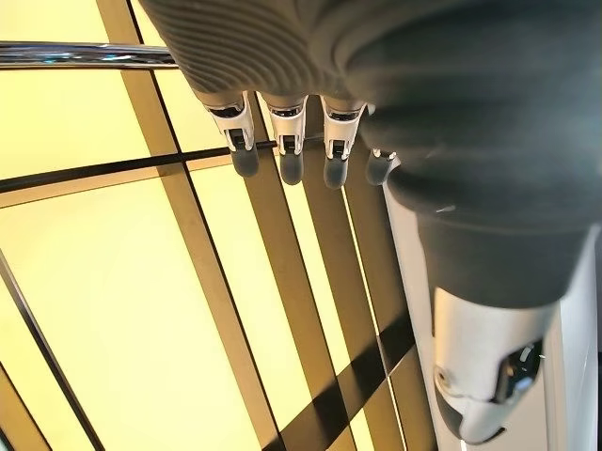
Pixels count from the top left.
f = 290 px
estimated 3D distance, the point at (441, 357) to the point at (521, 343) - 1.9 cm.
the point at (521, 343) camera range - 6.7 cm.
measured distance the point at (377, 135) to the point at (510, 398) - 7.3 cm.
camera range to the point at (510, 398) - 7.5 cm.
the point at (377, 135) range from camera - 6.3 cm.
